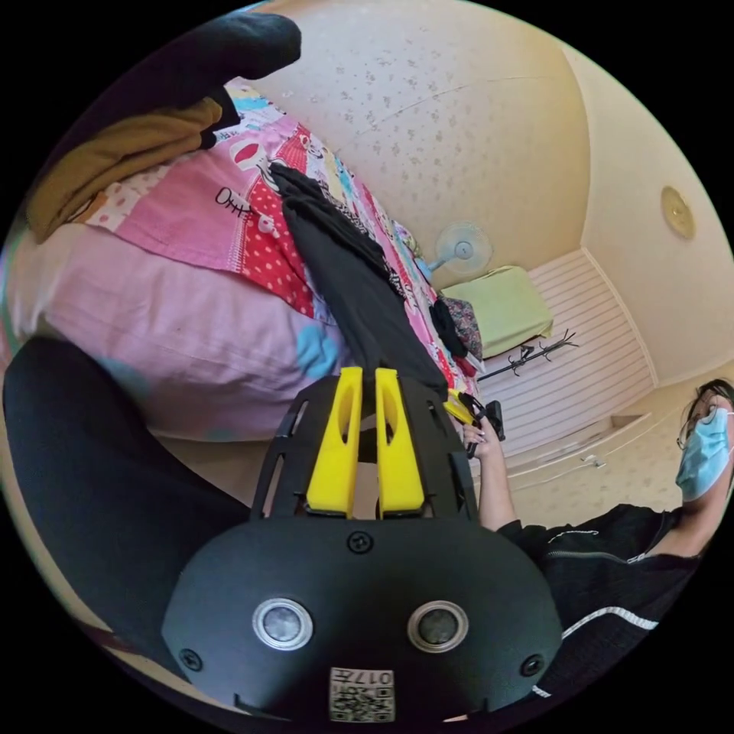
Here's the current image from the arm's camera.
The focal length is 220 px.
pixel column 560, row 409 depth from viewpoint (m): 2.0
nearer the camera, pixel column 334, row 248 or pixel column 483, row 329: pixel column 334, row 248
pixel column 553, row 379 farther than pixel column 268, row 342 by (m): 1.9
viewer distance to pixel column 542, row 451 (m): 2.0
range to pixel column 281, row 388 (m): 0.2
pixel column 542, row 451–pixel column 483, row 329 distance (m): 1.7
